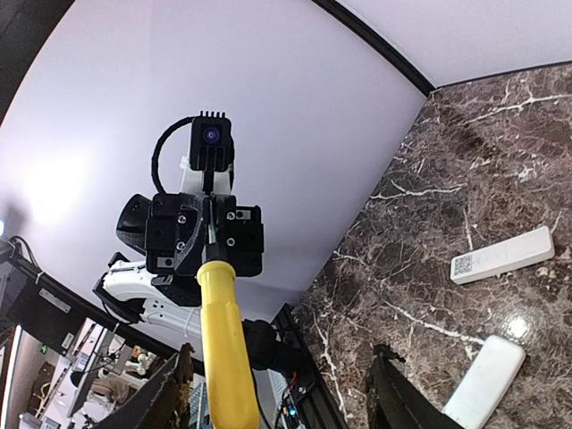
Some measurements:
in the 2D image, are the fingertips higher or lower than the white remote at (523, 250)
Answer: lower
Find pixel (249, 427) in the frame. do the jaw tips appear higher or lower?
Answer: higher
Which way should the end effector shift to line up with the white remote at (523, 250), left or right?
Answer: right
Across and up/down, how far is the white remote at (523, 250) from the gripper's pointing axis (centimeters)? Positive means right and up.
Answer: [29.0, -7.2]
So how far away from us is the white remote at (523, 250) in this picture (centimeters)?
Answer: 28.1
